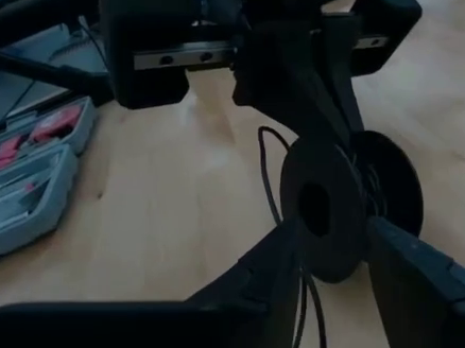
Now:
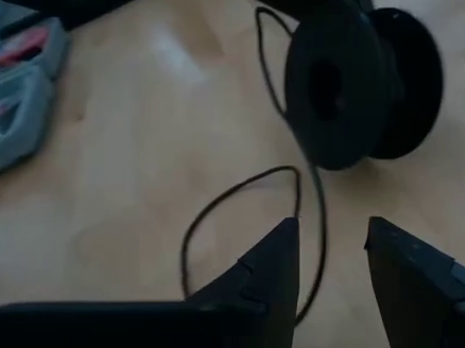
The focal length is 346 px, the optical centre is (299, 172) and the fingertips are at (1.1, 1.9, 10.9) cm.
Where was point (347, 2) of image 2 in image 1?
[334, 126]
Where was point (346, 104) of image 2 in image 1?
[334, 222]
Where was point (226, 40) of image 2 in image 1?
[237, 129]
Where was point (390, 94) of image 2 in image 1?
[373, 210]
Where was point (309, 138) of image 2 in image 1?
[302, 254]
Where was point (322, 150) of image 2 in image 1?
[316, 262]
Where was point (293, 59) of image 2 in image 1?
[285, 180]
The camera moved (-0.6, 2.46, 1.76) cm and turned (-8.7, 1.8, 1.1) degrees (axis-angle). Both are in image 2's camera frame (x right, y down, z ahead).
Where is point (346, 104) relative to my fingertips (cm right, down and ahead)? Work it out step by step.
Same point in image 1: (334, 222)
Lens distortion: small
Without the rotation = (334, 222) rotated by (8.7, -1.8, -1.1) degrees = (323, 168)
Shift in y = 168 - 104 = 64 px
Pixels from centre = 168 - 172 = -4 px
Depth = (focal length * move down - pixels from centre * move ahead) / shift = (346 * 2.46 - (-4) * 1.76) / 64 = (851.16 - (-7.04)) / 64 = 858.2 / 64 = 13.4 cm
Right of the camera = (x - centre x) * depth / focal length = (346 - 299) * 13.4 / 346 = 1.8 cm
Down from the camera = (y - centre y) * depth / focal length = (104 - 172) * 13.4 / 346 = -2.6 cm
From the fingertips = (right, down, depth) - fingertips = (1.8, -2.6, 13.4) - (1.1, 1.9, 10.9) = (0.7, -4.5, 2.5) cm
Would the fingertips close on that exact spot? no
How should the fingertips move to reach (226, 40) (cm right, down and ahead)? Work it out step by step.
Same point in image 1: (237, 129)
Lens distortion: small
Without the rotation = (237, 129) rotated by (8.7, -1.8, -1.1) degrees = (222, 75)
Shift in y = 75 - 40 = 35 px
Pixels from centre = 75 - 172 = -97 px
Depth = (focal length * move down - pixels from centre * move ahead) / shift = (346 * 2.46 - (-97) * 1.76) / 35 = (851.16 - (-170.72)) / 35 = 1021.88 / 35 = 29.2 cm
Right of the camera = (x - centre x) * depth / focal length = (226 - 299) * 29.2 / 346 = -6.2 cm
Down from the camera = (y - centre y) * depth / focal length = (40 - 172) * 29.2 / 346 = -11.1 cm
From the fingertips = (right, down, depth) - fingertips = (-6.2, -11.1, 29.2) - (1.1, 1.9, 10.9) = (-7.3, -13.0, 18.3) cm
Would the fingertips close on that exact spot? no
